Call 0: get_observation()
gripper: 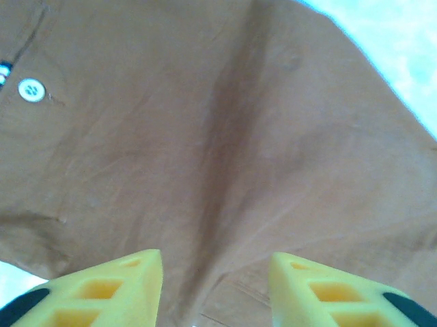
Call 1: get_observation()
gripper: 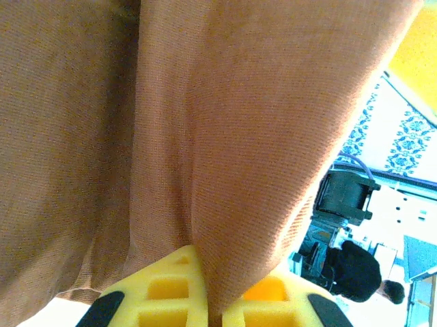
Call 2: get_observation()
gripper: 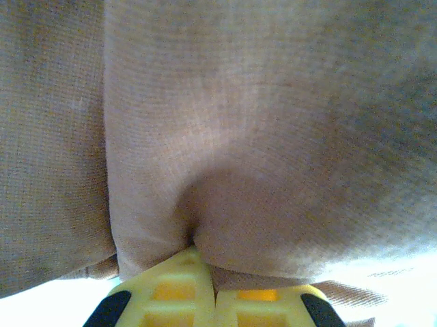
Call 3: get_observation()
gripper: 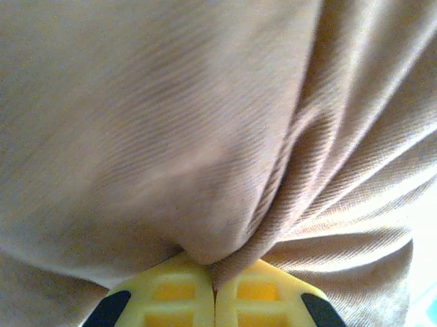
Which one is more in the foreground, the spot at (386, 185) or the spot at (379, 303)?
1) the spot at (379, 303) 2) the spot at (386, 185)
2
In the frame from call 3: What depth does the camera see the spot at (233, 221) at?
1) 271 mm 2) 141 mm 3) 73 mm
3
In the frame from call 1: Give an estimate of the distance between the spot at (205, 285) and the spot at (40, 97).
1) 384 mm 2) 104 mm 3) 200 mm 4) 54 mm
2
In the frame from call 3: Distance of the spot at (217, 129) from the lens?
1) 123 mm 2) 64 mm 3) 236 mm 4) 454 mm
2
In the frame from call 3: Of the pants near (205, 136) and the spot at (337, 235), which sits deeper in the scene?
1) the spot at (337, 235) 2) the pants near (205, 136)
1
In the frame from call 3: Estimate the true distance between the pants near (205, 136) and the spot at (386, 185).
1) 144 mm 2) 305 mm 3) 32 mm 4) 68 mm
4
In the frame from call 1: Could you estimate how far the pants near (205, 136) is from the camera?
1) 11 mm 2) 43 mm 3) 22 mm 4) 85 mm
4
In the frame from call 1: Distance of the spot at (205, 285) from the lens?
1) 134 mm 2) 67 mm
2
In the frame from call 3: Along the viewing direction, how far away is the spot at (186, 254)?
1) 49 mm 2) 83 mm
2
